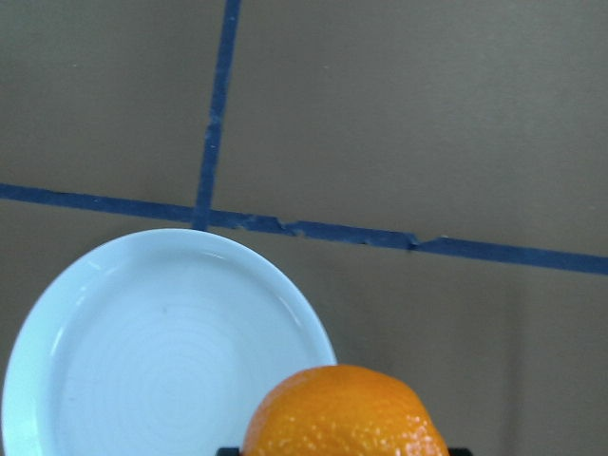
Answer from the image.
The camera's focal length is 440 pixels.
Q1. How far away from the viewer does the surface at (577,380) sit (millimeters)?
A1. 230

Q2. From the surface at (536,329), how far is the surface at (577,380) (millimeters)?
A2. 32

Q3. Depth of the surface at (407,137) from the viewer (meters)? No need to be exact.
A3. 0.26

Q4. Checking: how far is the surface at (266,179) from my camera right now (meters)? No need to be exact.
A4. 0.27

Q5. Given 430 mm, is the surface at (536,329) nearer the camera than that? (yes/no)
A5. yes

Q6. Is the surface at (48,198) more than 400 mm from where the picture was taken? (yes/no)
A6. no

